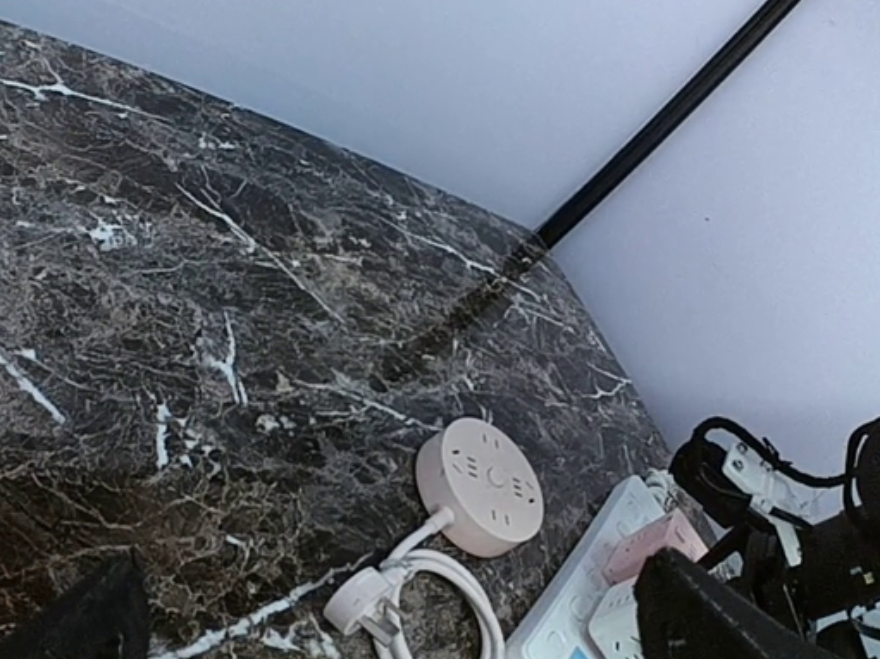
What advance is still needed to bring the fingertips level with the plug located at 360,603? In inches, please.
4.3 in.
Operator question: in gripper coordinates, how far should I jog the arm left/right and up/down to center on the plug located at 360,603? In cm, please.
Left: 1.6 cm and down: 15.8 cm.
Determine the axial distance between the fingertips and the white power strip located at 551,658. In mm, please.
121 mm.
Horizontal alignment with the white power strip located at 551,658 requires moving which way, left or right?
Right.
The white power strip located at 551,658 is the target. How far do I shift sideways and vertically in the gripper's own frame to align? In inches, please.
Right: 3.8 in and down: 9.6 in.
